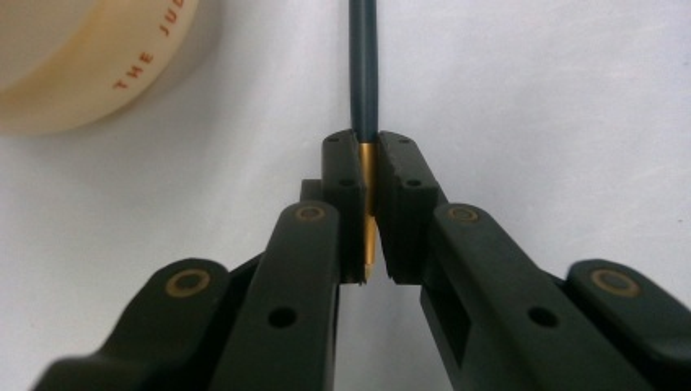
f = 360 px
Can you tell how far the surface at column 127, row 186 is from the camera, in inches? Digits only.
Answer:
4.3
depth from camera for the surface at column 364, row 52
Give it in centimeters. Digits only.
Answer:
10.1
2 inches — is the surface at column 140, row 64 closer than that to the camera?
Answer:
No
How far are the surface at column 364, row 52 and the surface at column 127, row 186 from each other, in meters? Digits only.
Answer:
0.082
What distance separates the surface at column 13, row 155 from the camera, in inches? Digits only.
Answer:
4.2
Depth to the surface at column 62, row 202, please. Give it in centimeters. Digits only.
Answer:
10.9
